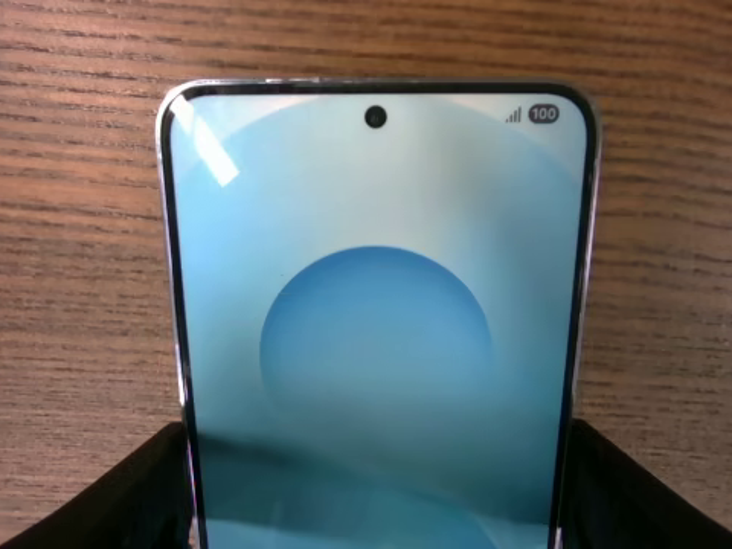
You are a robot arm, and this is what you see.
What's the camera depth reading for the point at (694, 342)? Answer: Roughly 3.7 inches.
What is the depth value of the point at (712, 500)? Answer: Approximately 4.0 inches.
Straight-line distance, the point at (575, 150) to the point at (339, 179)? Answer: About 1.5 inches, straight-line.
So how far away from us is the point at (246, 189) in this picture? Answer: 3.0 inches from the camera.
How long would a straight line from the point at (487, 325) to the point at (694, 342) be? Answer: About 1.8 inches apart.
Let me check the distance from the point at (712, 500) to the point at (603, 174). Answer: 2.9 inches or so.
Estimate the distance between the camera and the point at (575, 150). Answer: It's about 3.1 inches away.
